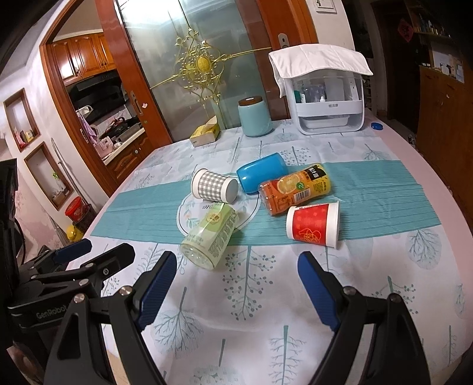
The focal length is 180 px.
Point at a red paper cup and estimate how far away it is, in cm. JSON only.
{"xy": [312, 224], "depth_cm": 23.4}
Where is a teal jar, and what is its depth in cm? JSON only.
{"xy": [253, 112], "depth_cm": 55.6}
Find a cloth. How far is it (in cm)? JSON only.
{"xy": [298, 60], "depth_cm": 36.3}
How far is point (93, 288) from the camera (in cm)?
7.1
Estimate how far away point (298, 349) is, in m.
0.16
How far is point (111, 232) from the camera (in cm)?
45.3
